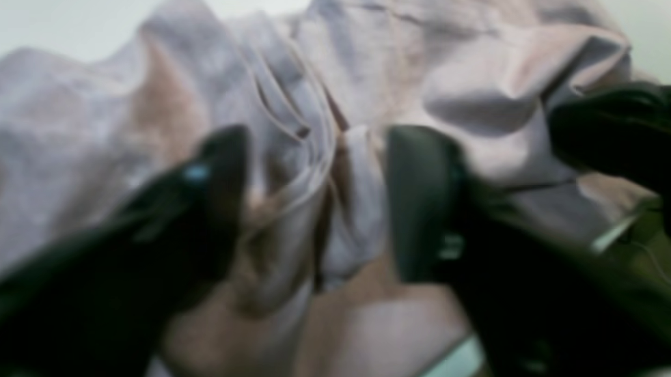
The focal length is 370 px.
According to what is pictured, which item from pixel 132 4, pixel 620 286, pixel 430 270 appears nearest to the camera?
pixel 620 286

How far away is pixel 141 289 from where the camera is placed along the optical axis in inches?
2.78

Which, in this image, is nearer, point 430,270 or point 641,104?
point 430,270

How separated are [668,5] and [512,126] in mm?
277

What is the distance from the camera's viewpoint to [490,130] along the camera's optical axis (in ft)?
0.51

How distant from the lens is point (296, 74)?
0.13m

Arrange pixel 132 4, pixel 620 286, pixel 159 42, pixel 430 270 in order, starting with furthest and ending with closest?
1. pixel 132 4
2. pixel 159 42
3. pixel 430 270
4. pixel 620 286

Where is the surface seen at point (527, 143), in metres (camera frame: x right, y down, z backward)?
(0.079, -0.019, -0.155)

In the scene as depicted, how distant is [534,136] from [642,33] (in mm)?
223

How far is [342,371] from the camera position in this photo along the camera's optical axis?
0.502 ft

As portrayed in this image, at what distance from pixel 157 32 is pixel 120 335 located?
0.348ft

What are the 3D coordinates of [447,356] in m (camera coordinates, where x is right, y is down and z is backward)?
(0.047, 0.071, -0.163)

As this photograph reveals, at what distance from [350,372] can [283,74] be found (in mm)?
120

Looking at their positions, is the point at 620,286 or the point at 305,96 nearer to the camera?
the point at 620,286

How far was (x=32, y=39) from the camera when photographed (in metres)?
0.15

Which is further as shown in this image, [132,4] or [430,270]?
[132,4]

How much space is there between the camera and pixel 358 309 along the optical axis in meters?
0.16

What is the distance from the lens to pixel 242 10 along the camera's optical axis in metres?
0.18

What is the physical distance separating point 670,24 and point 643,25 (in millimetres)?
31

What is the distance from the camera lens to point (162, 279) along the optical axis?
0.08 m

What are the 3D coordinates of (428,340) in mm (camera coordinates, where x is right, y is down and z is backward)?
(39, 64, -162)

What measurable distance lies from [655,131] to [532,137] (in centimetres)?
3.9

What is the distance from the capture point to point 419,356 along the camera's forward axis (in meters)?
0.16
